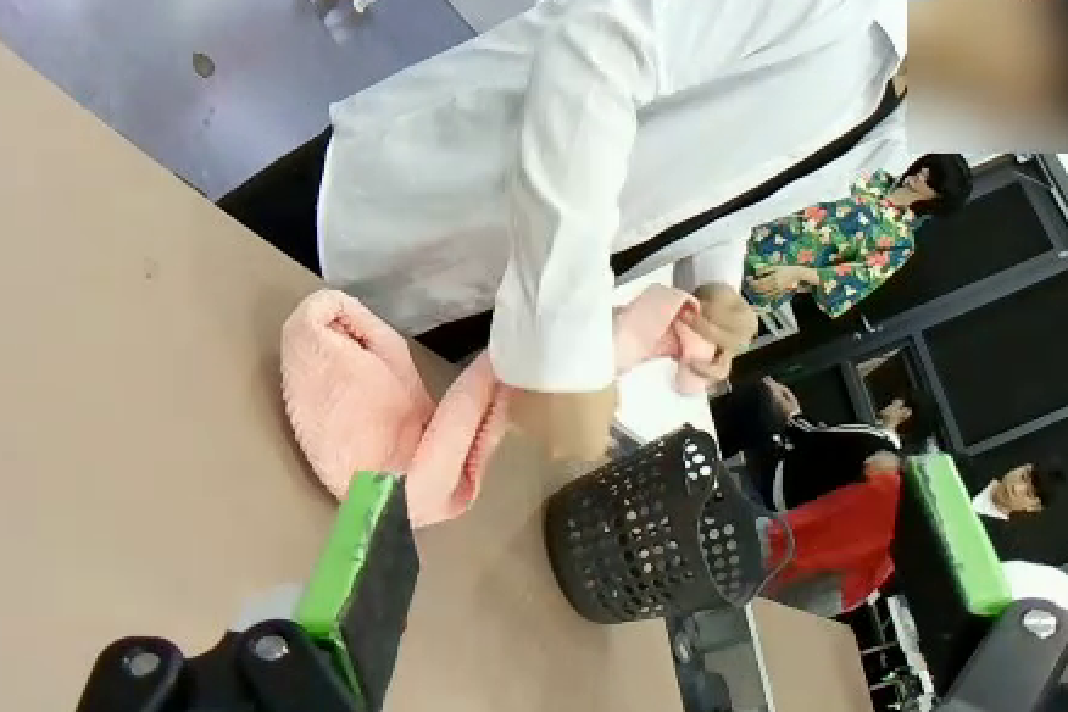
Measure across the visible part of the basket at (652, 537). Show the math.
True span ≈ 20.7 cm
Edge pixels: (622, 457), (698, 610)
Apparent span = sqrt((698 - 622)^2 + (610 - 457)^2) = 171 px
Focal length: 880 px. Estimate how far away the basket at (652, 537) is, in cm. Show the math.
Depth = focal length * true span / apparent span = 880 * 20.7 / 171 = 106.5 cm
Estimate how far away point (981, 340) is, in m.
4.73
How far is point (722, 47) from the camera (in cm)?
77.3
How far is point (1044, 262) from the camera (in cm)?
470.8
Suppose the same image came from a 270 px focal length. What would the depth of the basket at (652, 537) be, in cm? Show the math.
Depth = focal length * true span / apparent span = 270 * 20.7 / 171 = 32.7 cm
